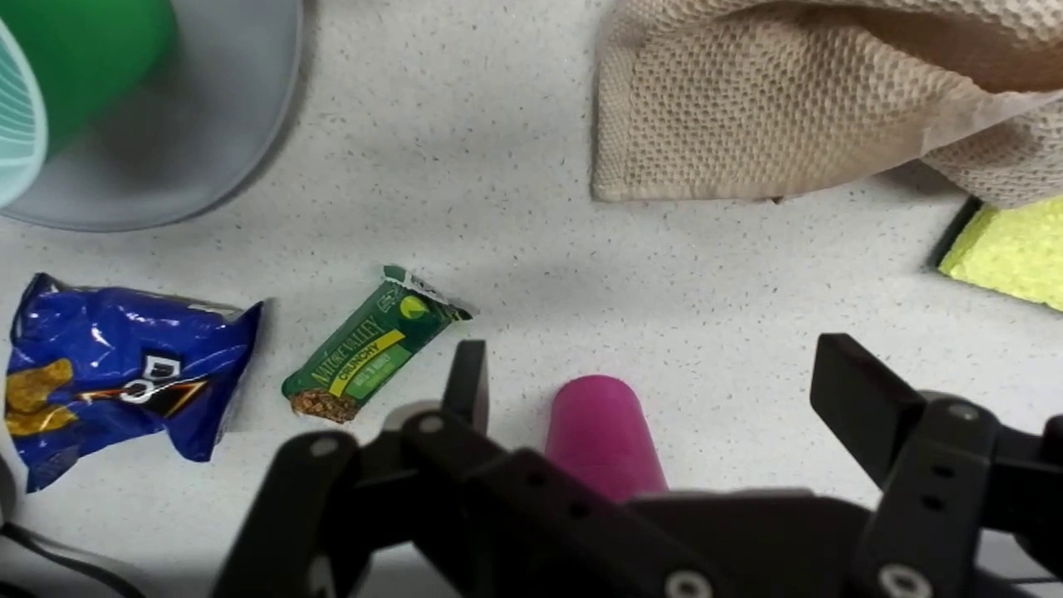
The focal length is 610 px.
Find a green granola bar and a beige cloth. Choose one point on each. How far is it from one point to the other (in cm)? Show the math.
Green granola bar: at (404, 314), depth ≈ 33.6 cm
Beige cloth: at (773, 98), depth ≈ 26.8 cm
Offset across the image ≈ 20.2 cm
Depth offset = 33.6 - 26.8 = 6.8 cm
Total distance = √(offset across the image² + depth offset²) = √(20.2² + 6.8²) = 21.3 cm
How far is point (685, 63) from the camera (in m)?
0.27
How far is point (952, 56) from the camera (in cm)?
23.4
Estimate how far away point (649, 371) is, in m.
0.38
